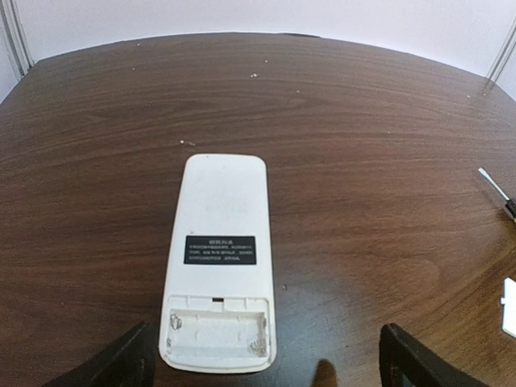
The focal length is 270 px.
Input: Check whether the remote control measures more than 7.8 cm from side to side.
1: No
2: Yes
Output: 1
